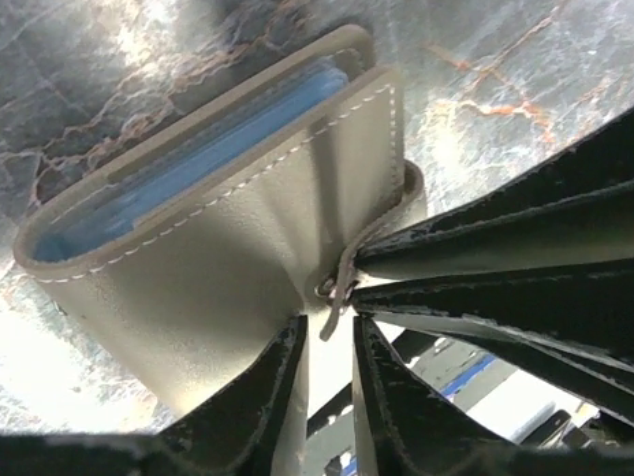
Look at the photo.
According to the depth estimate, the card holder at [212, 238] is 11.1cm from the camera.
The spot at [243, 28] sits 10.6cm from the camera.
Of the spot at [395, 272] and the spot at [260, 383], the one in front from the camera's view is the spot at [260, 383].
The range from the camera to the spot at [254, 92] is 11.3cm.
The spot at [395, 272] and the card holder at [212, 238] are 4.7cm apart.
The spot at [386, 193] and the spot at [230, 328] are 4.7cm apart.
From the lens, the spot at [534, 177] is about 10.7cm away.
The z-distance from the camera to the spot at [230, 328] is 13.0cm.
